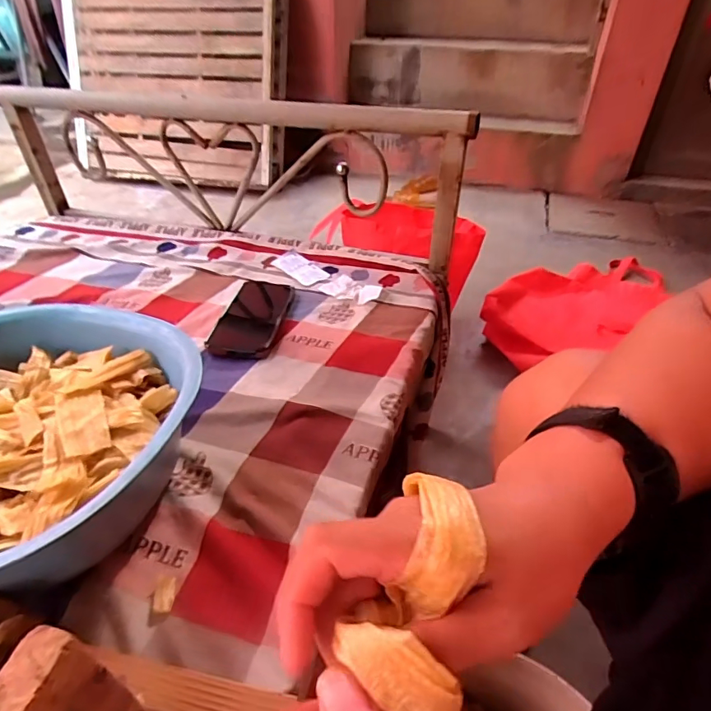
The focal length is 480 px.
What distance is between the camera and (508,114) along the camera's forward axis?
1991mm

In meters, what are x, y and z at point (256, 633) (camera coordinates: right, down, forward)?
(-0.069, 0.193, 0.330)

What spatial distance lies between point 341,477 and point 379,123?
1.527ft

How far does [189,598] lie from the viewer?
1.130ft

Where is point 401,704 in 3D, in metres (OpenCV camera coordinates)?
(0.015, 0.113, 0.153)

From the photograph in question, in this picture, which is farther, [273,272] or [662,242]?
[662,242]

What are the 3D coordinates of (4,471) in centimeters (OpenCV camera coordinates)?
(-25.5, 8.4, 34.5)

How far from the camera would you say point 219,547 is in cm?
37.0

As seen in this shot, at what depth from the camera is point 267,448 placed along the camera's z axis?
1.494 ft

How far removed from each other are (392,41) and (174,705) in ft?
7.450

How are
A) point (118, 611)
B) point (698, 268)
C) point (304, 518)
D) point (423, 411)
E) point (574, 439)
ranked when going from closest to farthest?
point (574, 439)
point (118, 611)
point (304, 518)
point (423, 411)
point (698, 268)

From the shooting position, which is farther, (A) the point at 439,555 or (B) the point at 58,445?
(B) the point at 58,445

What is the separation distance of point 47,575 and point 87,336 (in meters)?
0.219

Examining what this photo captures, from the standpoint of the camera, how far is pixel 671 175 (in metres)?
1.979

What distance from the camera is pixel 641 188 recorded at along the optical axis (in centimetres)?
197.5

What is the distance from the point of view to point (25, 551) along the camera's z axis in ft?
0.861

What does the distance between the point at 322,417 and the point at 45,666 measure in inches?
12.23

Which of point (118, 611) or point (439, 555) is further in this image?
point (118, 611)

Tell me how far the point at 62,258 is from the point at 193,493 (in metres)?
0.532

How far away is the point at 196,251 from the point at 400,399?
0.456 meters

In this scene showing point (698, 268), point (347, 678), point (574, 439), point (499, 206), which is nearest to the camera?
point (347, 678)

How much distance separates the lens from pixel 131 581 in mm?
351

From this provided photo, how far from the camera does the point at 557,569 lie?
0.639ft
